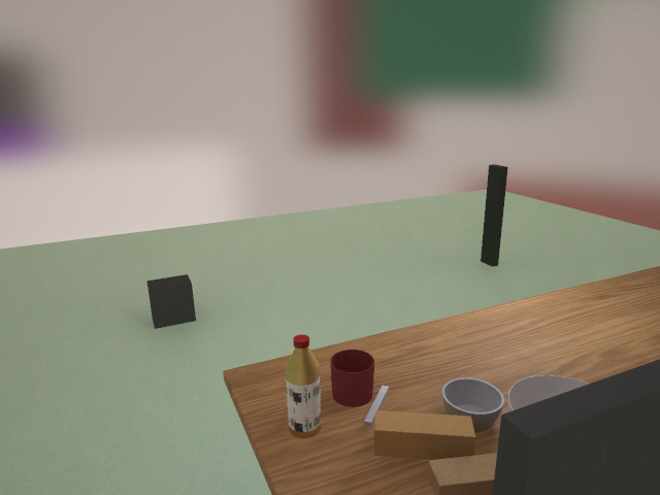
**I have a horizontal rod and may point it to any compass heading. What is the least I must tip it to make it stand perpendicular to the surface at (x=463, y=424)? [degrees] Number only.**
90

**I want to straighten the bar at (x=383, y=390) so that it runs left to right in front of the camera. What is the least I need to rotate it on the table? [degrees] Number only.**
68

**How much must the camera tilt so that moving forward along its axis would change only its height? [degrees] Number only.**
72

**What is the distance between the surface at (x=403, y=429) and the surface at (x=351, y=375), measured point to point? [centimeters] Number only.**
16.8

